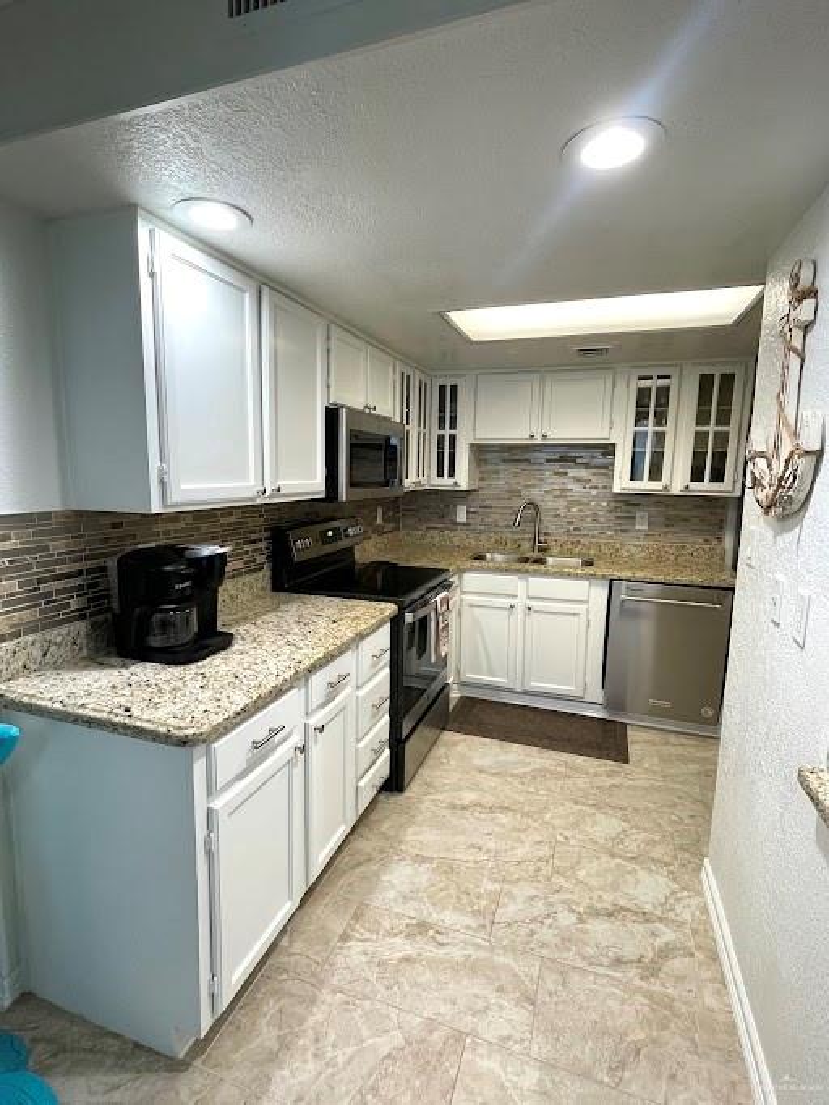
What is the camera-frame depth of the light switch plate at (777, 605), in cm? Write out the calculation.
Edge pixels: (778, 575), (773, 626)
Real size parallel to the image plane ≈ 13.9 cm
Size in pixels = √((778 − 773)² + (626 − 575)²) = 51 px
Focal length ≈ 540 px
Depth = focal length × real size / size in pixels = 540 × 13.9 / 51 = 147.2 cm
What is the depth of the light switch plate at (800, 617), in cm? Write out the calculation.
Edge pixels: (804, 590), (798, 647)
Real size parallel to the image plane ≈ 13.6 cm
Size in pixels = √((804 − 798)² + (647 − 590)²) = 57 px
Depth = focal length × real size / size in pixels = 540 × 13.6 / 57 = 128.8 cm
